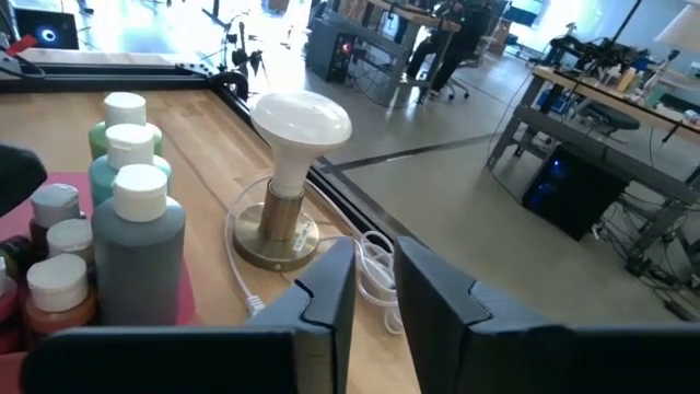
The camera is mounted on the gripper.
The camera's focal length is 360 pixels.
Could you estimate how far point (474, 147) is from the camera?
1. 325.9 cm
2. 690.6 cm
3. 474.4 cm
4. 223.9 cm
1. 325.9 cm
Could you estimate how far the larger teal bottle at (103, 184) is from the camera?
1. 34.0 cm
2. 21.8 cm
2. 21.8 cm
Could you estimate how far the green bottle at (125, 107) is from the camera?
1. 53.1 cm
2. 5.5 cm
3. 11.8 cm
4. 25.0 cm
4. 25.0 cm
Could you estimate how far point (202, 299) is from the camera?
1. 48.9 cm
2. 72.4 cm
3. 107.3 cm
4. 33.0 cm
4. 33.0 cm
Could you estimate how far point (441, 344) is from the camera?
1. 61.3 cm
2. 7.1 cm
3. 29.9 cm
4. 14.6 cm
2. 7.1 cm
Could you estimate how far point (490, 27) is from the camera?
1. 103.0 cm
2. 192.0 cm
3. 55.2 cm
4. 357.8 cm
4. 357.8 cm
